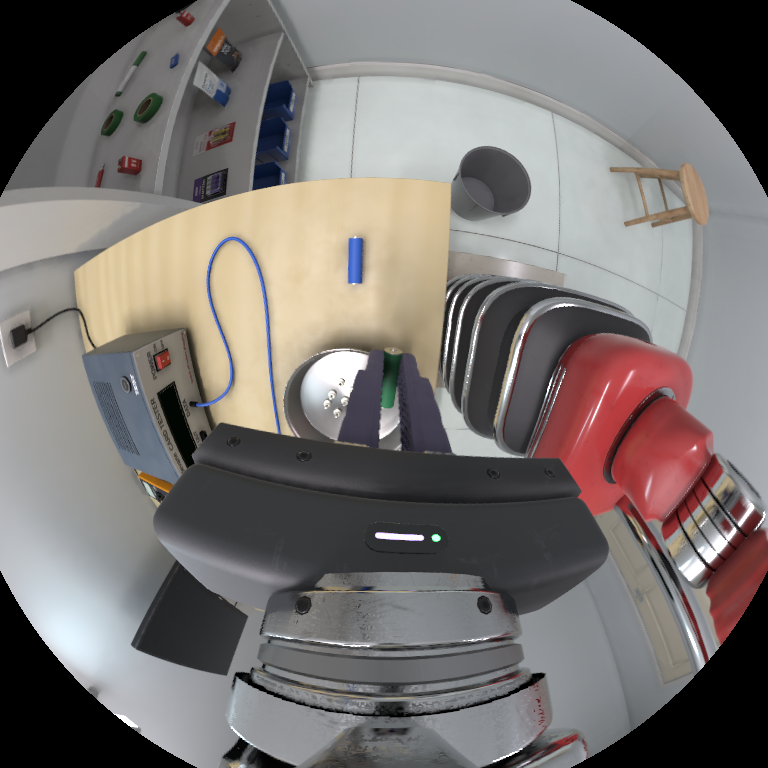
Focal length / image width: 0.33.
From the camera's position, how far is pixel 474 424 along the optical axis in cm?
51.4

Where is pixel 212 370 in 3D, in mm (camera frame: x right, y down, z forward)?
(-238, -19, 302)

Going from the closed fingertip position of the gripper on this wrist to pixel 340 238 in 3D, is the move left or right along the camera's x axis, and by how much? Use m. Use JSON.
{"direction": "left", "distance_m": 0.051}

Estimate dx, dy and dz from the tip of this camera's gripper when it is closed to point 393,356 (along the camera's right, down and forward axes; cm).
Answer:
(0.2, -0.5, -1.7)

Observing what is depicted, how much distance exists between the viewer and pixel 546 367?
0.357m

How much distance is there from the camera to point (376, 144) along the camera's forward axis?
0.697 m

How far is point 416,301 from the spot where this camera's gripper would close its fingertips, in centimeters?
9.6

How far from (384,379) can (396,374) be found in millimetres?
10

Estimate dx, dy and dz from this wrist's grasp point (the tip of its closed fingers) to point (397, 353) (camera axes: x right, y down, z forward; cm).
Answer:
(0.5, -0.8, -1.6)

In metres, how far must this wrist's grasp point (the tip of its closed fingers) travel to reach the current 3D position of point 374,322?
0.086

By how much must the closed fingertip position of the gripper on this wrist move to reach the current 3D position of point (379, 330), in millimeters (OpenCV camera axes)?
(-10, -44, 71)

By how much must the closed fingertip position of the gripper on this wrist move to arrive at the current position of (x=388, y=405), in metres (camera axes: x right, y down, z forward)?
(-0.002, 0.033, 0.002)

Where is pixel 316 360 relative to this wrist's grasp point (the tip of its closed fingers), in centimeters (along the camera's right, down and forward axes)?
(-8.0, -1.1, 6.9)

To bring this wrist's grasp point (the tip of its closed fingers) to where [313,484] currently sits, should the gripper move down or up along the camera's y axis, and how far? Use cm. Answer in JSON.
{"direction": "down", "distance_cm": 4.1}

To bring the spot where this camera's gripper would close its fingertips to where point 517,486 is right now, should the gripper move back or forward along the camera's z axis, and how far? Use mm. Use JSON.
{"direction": "back", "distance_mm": 140}

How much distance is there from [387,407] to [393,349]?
0.159 ft

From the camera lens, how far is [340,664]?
0.021 meters

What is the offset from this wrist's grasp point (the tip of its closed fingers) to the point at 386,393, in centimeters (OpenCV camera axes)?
(-0.4, 2.3, -0.3)

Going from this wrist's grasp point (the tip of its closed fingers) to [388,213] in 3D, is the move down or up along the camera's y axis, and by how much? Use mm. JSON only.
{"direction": "up", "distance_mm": 160}
